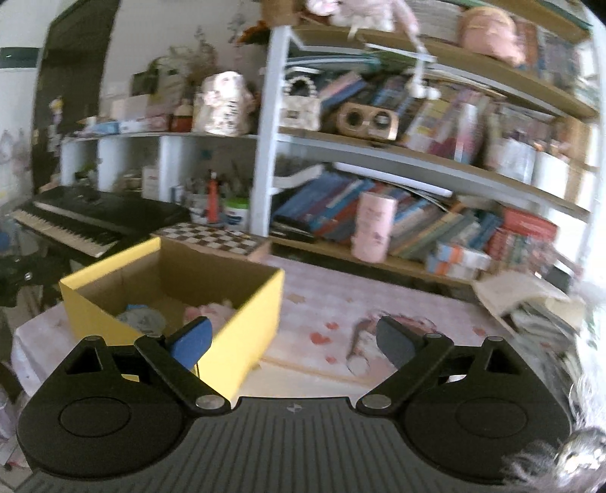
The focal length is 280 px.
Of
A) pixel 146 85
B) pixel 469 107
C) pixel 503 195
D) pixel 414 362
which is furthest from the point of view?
pixel 146 85

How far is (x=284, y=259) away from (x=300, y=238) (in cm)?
7.4

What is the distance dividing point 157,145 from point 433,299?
3.947ft

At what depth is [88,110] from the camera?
116.8 centimetres

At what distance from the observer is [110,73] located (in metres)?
1.054

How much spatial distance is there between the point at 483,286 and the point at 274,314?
526 millimetres

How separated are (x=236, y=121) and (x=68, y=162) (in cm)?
106.3

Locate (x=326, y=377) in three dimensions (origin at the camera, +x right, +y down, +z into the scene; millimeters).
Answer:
(47, 171, 359)

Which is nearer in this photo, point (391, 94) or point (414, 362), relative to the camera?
point (414, 362)

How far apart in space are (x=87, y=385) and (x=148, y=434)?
0.084 feet

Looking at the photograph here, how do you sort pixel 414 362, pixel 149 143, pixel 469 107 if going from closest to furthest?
pixel 414 362 → pixel 469 107 → pixel 149 143

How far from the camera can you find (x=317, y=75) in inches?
24.12

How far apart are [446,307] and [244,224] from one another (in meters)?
0.592

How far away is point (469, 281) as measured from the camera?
628 mm

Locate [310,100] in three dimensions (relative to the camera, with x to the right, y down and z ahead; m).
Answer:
(0.043, -0.364, 0.612)

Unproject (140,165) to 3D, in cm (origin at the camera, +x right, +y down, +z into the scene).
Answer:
(-70.6, -40.3, 114.0)

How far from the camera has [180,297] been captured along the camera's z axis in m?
0.475

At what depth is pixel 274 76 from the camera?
59.5 cm

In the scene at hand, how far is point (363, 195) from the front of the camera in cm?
64.8

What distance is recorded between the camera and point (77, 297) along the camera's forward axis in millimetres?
255

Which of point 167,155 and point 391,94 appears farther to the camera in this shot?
point 167,155

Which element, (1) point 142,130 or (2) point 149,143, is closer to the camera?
(1) point 142,130

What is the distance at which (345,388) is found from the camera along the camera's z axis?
341 millimetres
